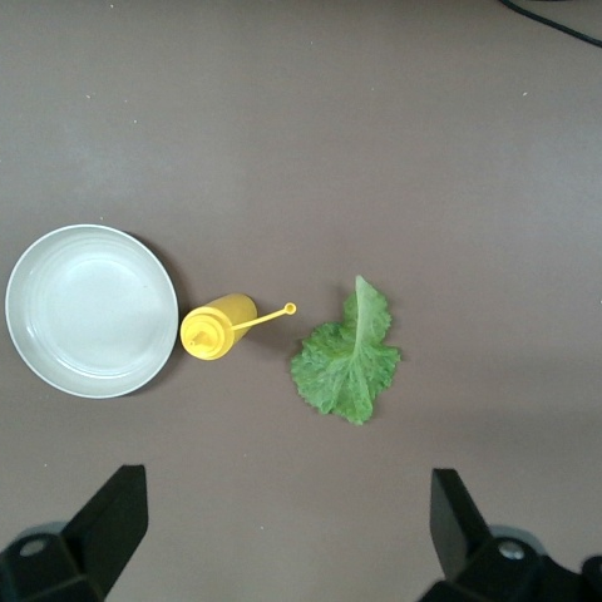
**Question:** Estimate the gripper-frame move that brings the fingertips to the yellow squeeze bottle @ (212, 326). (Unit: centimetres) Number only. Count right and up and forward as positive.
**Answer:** -8.3, 1.1, 25.3

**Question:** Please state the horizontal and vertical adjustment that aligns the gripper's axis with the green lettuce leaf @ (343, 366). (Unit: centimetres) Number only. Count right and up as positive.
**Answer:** 3.4, -5.5

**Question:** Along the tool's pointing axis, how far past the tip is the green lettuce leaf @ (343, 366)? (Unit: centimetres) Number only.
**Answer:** 37.6

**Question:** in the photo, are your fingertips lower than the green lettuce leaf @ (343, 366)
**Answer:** yes

